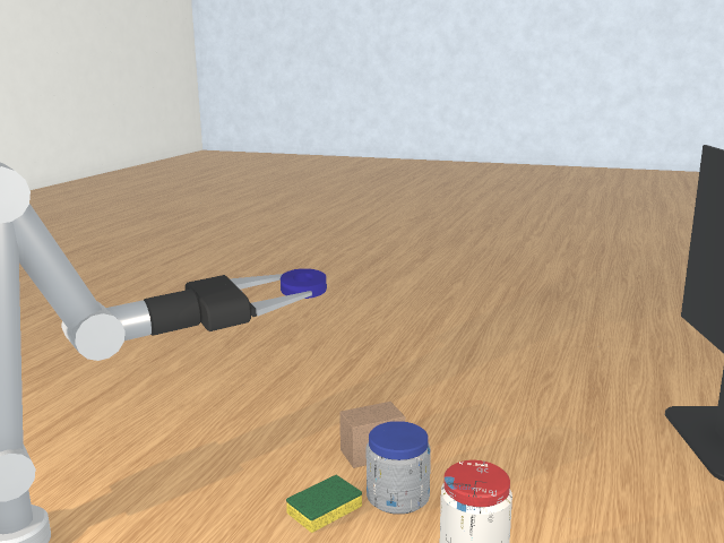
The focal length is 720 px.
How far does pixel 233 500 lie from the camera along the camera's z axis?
100.9cm

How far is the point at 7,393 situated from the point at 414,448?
507 mm

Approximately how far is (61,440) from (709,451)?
3.353ft

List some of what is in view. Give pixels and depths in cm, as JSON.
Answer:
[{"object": "jar", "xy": [475, 503], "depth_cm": 75.8}, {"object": "sponge", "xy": [324, 502], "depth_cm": 96.1}]

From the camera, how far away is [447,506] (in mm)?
778

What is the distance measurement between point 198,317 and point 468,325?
80.5cm

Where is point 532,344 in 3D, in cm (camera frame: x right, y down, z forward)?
(36.1, 15.5, 152.8)

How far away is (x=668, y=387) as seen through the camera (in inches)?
52.36

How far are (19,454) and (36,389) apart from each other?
52.4 cm

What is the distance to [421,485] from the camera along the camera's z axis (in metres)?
0.969

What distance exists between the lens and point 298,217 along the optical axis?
8.862ft

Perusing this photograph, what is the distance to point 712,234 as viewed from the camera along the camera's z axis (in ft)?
4.014

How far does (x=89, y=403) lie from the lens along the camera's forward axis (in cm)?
129.2

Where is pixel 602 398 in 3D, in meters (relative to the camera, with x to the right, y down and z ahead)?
(0.430, 0.228, 1.290)

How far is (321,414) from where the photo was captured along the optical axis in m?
1.244
